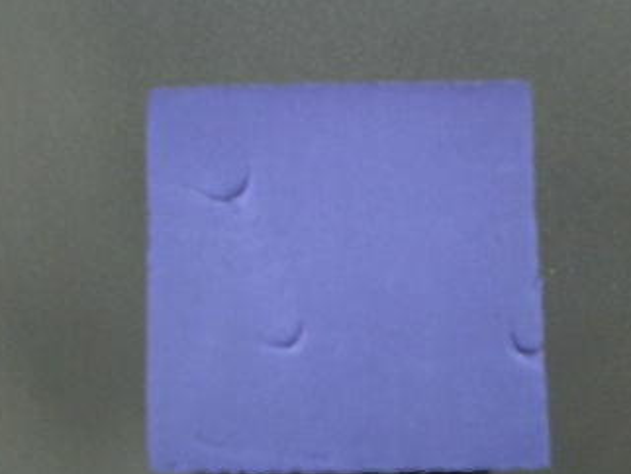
The width across the purple block works out to 6 cm.
Along the camera's viewing axis, the purple block is 14 cm out.
